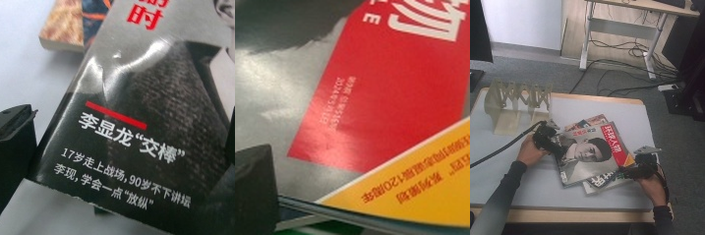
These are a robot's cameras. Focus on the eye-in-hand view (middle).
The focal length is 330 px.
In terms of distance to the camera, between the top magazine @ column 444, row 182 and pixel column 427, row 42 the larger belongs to pixel column 427, row 42.
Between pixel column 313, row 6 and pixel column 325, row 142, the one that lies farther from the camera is pixel column 313, row 6.
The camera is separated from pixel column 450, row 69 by 11.7 cm.
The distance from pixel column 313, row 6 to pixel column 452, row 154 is 7.3 cm.
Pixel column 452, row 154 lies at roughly 10.2 cm from the camera.
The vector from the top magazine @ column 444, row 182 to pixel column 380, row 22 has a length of 6.0 cm.
